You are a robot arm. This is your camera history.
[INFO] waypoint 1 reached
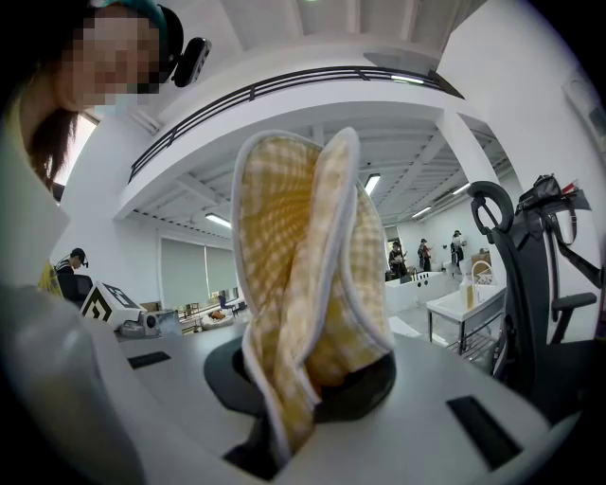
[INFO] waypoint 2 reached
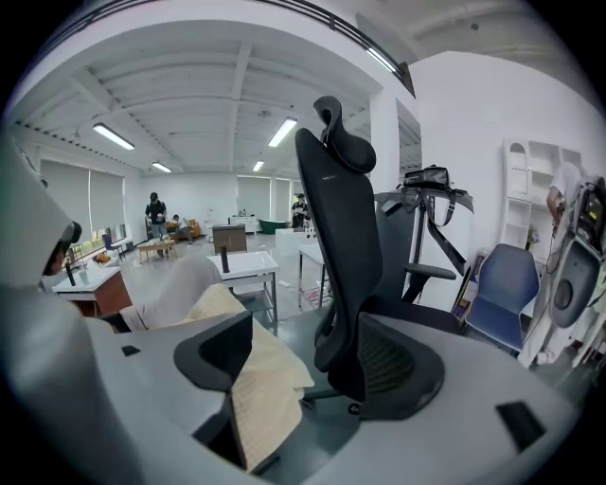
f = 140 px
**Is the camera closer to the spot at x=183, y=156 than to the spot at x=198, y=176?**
yes

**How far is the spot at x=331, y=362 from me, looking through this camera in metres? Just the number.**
0.29

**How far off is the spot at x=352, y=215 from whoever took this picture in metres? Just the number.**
0.34

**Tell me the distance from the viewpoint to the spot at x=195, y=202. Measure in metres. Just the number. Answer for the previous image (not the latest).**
2.39

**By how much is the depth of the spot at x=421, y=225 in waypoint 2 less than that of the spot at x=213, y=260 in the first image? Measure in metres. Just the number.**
3.70

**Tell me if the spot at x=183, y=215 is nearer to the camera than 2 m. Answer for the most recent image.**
no

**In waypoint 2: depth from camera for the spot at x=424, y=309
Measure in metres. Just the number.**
0.53

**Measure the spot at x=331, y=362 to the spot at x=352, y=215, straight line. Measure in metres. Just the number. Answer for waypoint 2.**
0.37

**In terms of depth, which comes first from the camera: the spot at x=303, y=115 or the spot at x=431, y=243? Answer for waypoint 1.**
spot at x=303, y=115

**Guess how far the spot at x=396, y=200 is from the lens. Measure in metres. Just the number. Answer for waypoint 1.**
3.94

